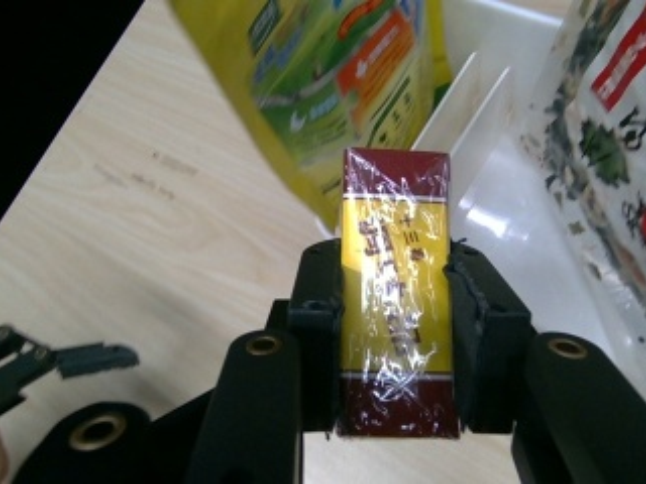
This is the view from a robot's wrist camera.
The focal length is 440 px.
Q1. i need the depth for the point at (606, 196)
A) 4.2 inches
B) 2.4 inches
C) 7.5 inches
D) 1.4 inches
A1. C)

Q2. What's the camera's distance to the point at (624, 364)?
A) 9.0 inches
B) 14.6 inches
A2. A)

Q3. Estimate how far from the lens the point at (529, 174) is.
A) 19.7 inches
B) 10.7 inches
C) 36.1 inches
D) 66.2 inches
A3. B)

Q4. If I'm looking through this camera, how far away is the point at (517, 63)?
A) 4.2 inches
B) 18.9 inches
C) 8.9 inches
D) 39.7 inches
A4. C)

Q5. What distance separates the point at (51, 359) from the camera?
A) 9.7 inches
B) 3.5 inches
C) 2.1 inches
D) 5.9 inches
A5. A)

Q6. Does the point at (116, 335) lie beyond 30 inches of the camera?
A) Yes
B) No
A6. B)

